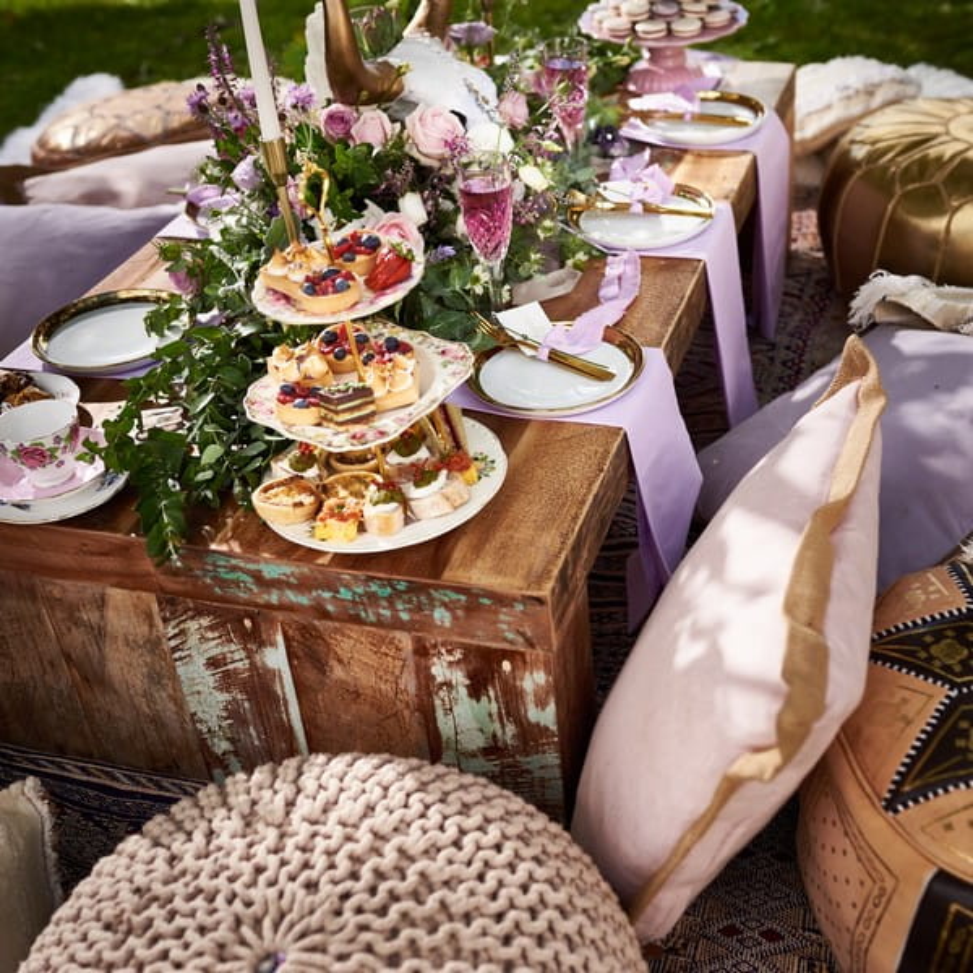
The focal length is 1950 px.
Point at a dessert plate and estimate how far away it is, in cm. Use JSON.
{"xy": [420, 527], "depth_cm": 210.8}
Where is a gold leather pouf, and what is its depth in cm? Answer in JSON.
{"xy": [119, 125], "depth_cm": 390.4}
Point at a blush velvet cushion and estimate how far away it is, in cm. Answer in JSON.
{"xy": [743, 662], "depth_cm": 194.7}
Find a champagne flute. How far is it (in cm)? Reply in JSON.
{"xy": [488, 211], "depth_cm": 234.5}
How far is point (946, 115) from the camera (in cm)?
339.0
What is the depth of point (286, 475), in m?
2.189
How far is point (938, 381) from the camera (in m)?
2.557
